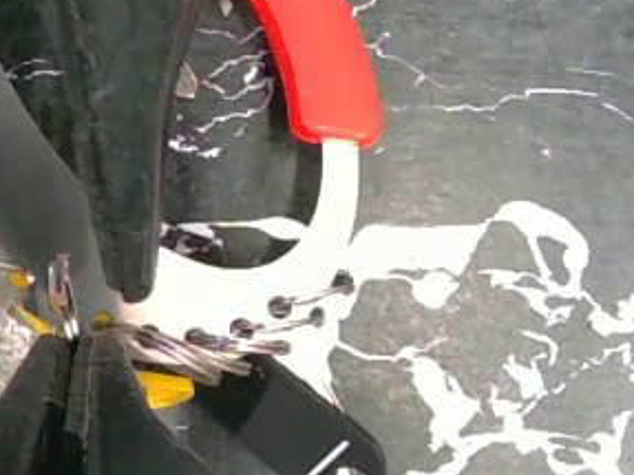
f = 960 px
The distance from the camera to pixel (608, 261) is 20.9 cm.
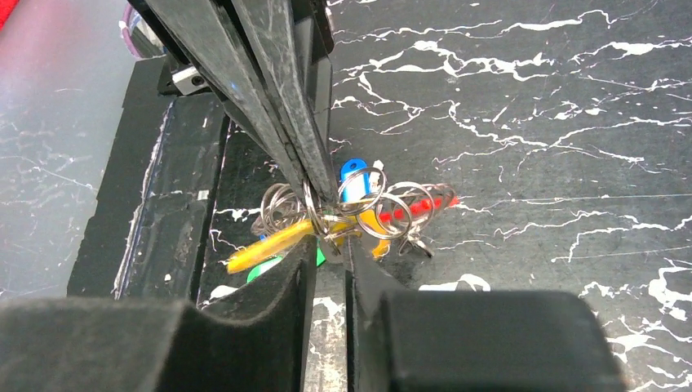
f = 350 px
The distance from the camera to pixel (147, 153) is 34.0 cm.
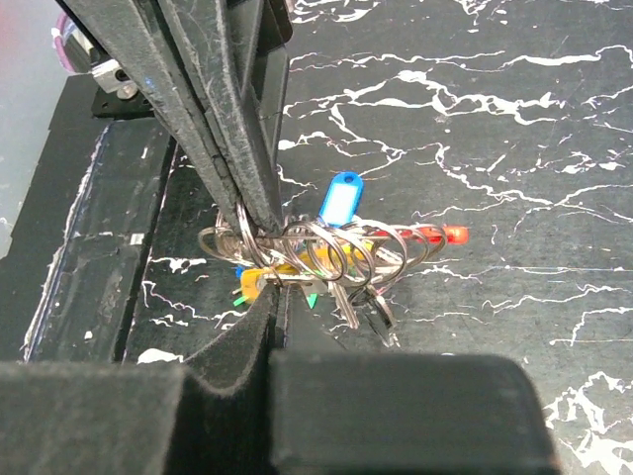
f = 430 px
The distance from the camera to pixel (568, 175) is 27.6 cm.
